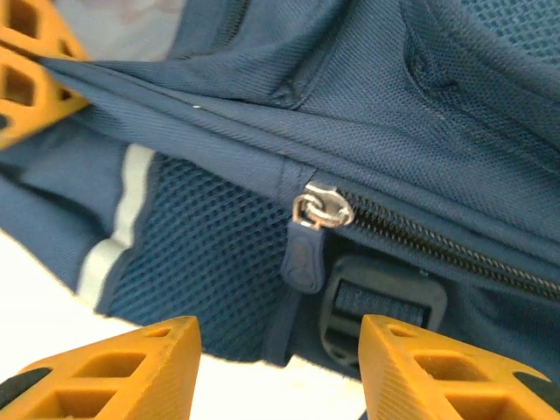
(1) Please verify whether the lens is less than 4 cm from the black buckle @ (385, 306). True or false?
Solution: false
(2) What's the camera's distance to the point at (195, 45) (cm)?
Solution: 11.7 cm
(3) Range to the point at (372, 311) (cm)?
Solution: 10.2 cm
